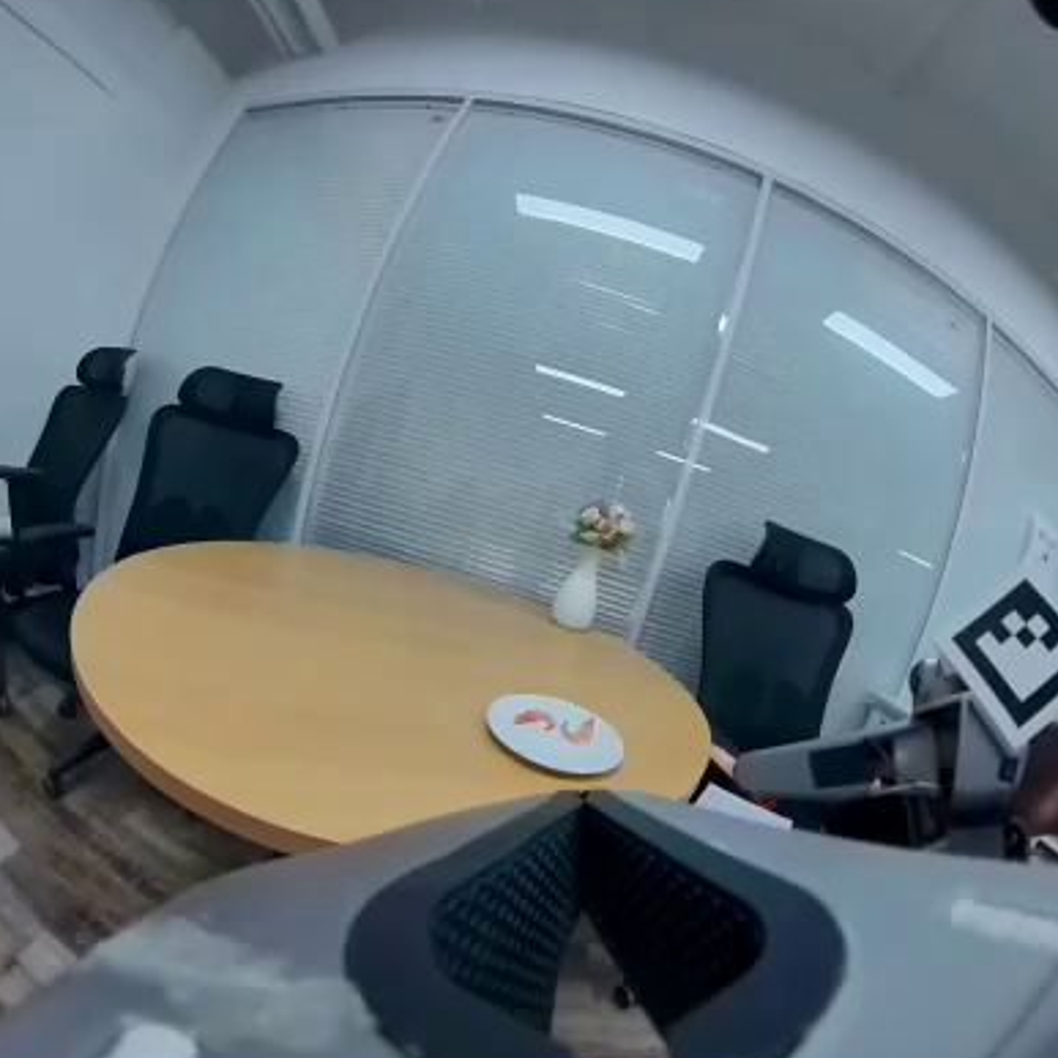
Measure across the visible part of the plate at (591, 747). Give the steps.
Actual span ≈ 14.8 cm
Opposite edges: (488, 718), (621, 751)
Span in pixels = √((621 - 488)² + (751 - 718)²) = 137 px
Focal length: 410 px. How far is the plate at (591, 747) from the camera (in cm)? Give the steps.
Distance = focal length × actual span / span in pixels = 410 × 14.8 / 137 = 44.3 cm
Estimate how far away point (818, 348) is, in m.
1.094
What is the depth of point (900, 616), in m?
1.213
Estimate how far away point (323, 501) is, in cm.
115.5
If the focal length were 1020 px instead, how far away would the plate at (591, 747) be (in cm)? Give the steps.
Distance = focal length × actual span / span in pixels = 1020 × 14.8 / 137 = 110.2 cm
